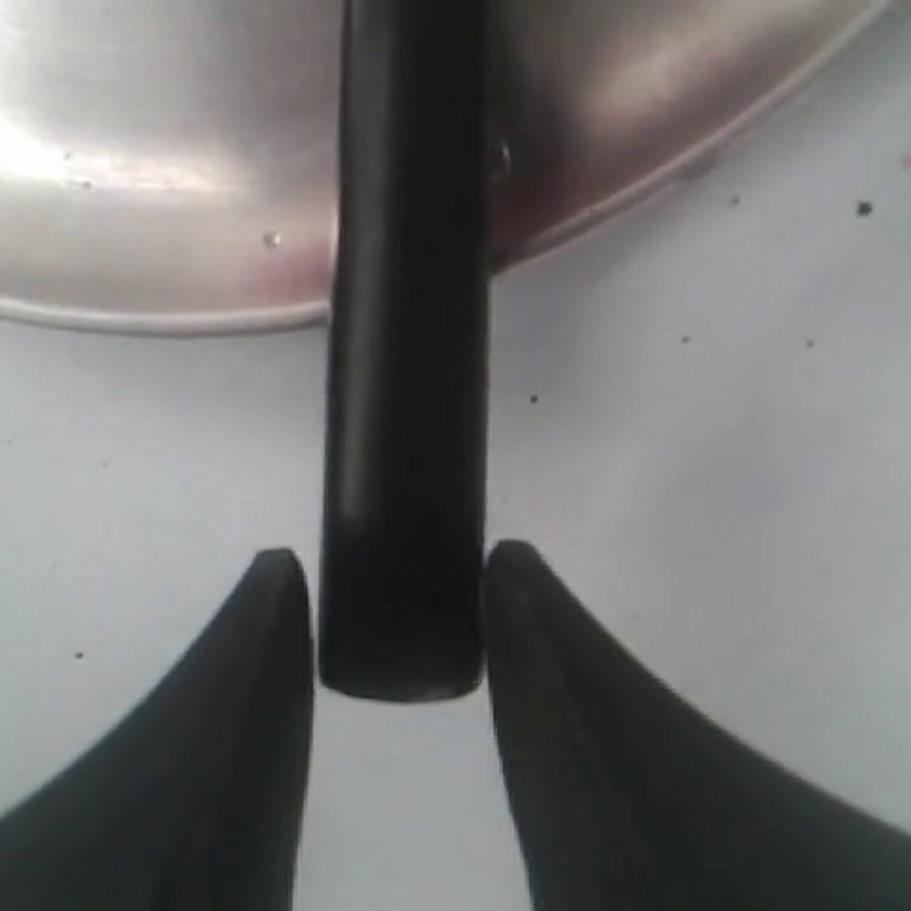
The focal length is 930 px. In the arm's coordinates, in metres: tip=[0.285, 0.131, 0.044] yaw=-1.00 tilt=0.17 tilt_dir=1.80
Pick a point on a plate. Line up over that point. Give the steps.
Plate: at (112, 211)
Spot straight below the gripper: (385, 674)
Error right in the picture ~ -0.051 m
Error up in the picture ~ 0.053 m
Picture right, in the arm's axes = (cos(yaw), sin(yaw)) = (cos(-1.00), sin(-1.00)) = (0.540, -0.841)
Picture up, in the arm's axes = (-sin(yaw), cos(yaw)) = (0.841, 0.540)
Move = error right * picture right + error up * picture up = -0.051 * (0.540, -0.841) + 0.053 * (0.841, 0.540) = (0.017, 0.072) m
New position = tip + move = (0.285, 0.131) + (0.017, 0.072) = (0.302, 0.203) m
Distance to move = sqrt(0.017**2 + 0.072**2) = 0.074 m
Lined up already (within 0.02 m)? 0.074 >= 0.02, so no
